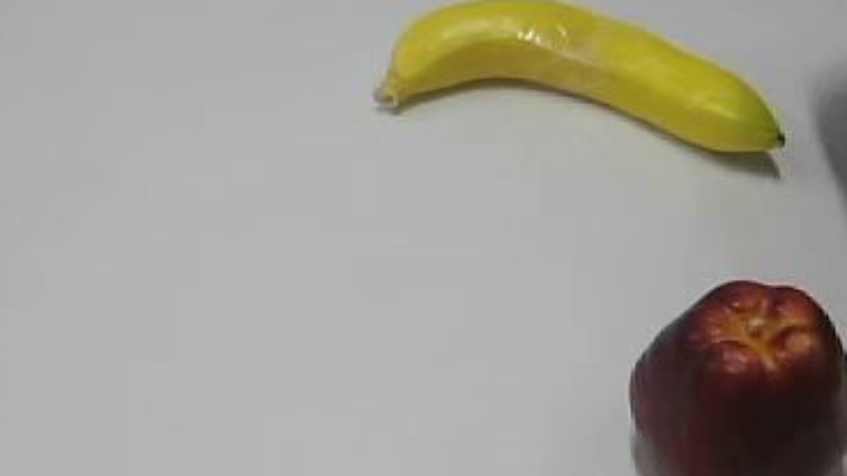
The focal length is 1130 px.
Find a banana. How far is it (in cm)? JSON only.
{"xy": [583, 58], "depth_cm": 50.8}
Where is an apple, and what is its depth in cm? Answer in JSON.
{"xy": [739, 403], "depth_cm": 33.3}
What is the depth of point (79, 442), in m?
0.41
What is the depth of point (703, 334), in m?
0.34
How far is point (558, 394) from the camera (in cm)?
41.6
